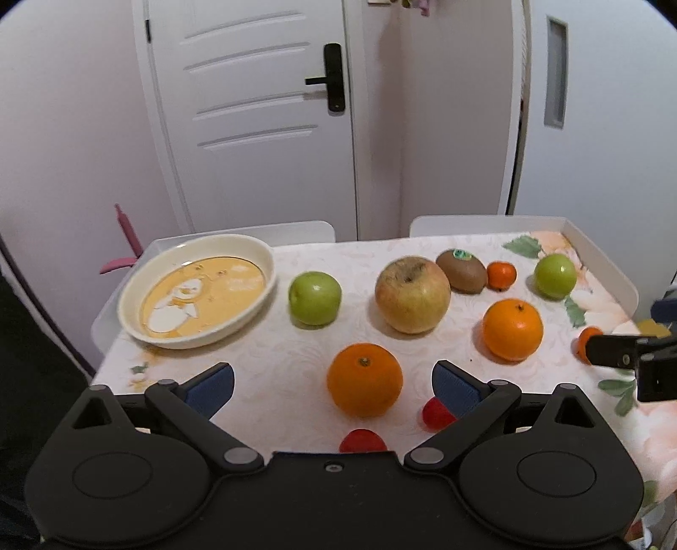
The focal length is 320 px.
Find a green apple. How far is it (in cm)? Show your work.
Location: (314, 297)
Endpoints: (315, 271), (315, 327)
Size in pixels = 327 - 271 = 56 px
Physical size ~ 5.5 cm
Distance from the camera = focal length * physical size / size in pixels = 320 * 5.5 / 56 = 31.4 cm
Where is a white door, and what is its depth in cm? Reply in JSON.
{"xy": [253, 105], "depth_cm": 103.1}
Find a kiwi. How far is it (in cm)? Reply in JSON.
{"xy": [460, 270], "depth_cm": 33.1}
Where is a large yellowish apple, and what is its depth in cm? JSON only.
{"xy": [412, 293], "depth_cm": 26.9}
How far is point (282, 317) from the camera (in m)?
0.34
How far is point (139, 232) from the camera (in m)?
1.02
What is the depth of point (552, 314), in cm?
30.5
